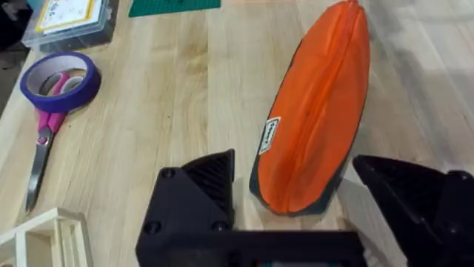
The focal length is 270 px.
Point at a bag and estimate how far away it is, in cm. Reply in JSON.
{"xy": [318, 112], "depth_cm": 20.5}
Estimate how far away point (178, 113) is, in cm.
34.8
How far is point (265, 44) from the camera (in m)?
0.378
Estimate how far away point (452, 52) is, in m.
0.320
